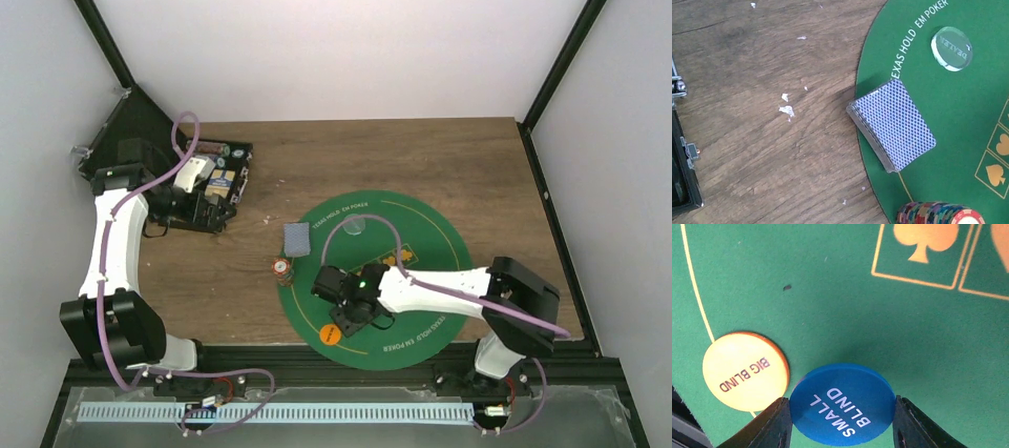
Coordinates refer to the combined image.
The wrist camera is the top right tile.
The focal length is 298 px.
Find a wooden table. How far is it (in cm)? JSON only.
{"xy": [770, 153], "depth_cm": 29.7}
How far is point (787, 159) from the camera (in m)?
0.303
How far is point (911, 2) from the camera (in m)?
0.394
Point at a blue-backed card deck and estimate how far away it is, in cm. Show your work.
Location: (892, 126)
Endpoints: (871, 92), (915, 159)
Span in the image = √((915 − 871)² + (159 − 92)²) = 80 px
True span ≈ 8.5 cm
Depth = focal length × true span / span in the image = 298 × 8.5 / 80 = 31.7 cm
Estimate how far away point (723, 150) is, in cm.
28.2
